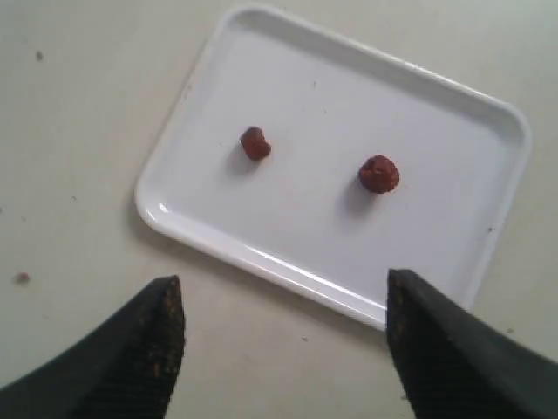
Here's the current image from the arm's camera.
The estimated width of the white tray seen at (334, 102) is 10 in.
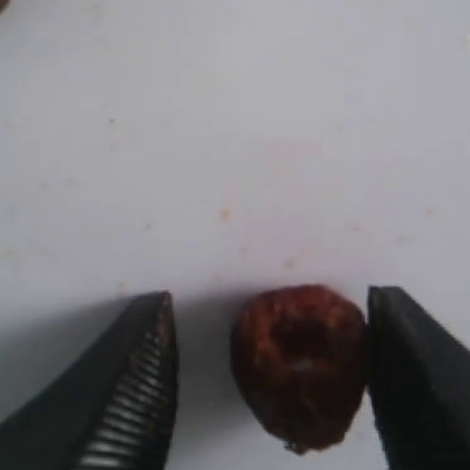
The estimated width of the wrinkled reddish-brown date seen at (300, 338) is 1 in.
